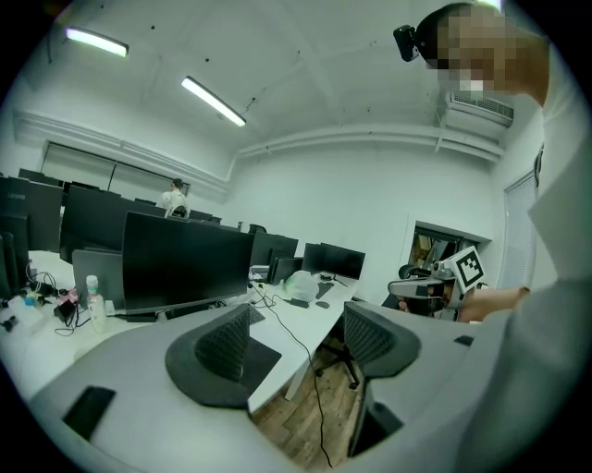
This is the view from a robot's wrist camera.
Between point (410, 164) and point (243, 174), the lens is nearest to point (410, 164).
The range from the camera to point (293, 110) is 2.1 m.
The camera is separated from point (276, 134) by 2.8 m.
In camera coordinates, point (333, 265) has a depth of 1.8 m.
